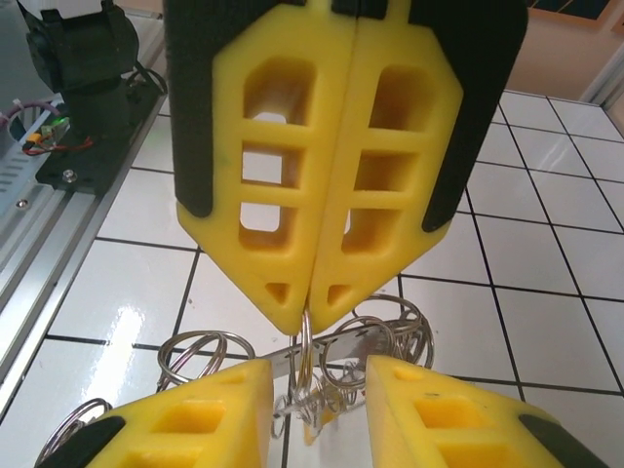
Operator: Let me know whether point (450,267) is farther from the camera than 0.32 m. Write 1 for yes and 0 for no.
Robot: 1
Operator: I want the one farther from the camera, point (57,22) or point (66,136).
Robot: Point (66,136)
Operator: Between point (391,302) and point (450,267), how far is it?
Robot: 0.085 m
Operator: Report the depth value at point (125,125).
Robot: 0.437 m
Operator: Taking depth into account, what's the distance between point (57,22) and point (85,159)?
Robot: 0.135 m
